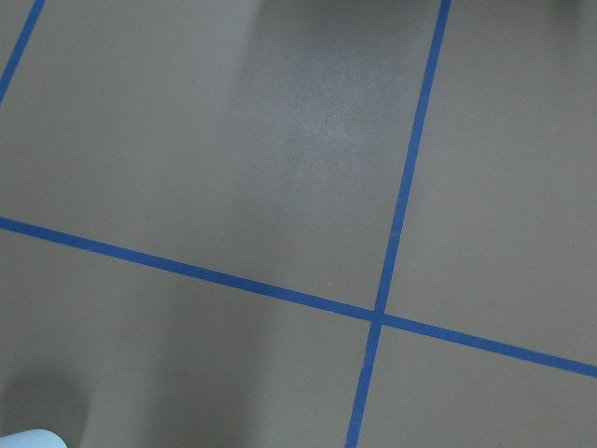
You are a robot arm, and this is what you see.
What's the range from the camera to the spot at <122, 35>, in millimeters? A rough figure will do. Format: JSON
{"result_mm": 433}
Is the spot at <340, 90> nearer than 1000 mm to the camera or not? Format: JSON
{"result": true}
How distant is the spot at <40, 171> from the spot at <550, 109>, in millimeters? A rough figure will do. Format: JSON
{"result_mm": 510}
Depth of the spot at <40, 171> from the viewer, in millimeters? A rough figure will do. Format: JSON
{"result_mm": 403}
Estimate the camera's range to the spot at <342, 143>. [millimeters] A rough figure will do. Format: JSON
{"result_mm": 426}
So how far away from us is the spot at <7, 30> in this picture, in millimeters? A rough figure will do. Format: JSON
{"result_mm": 427}
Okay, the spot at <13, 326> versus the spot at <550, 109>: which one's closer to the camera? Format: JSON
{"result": "spot at <13, 326>"}
